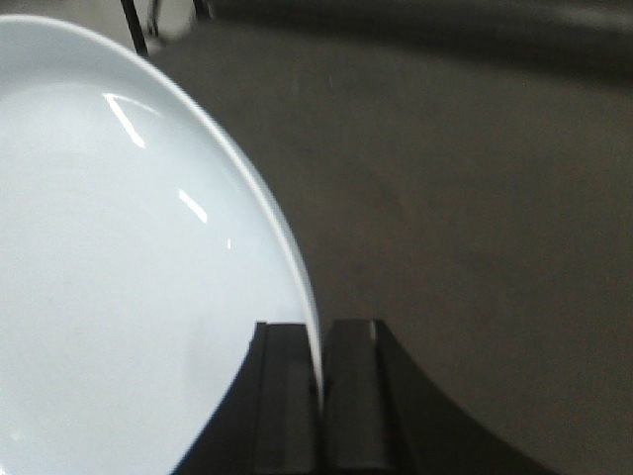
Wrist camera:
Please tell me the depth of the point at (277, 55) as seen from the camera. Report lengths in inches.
35.1 inches
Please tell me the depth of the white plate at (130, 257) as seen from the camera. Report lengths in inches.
6.1 inches
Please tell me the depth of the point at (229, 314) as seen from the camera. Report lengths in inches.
5.7 inches
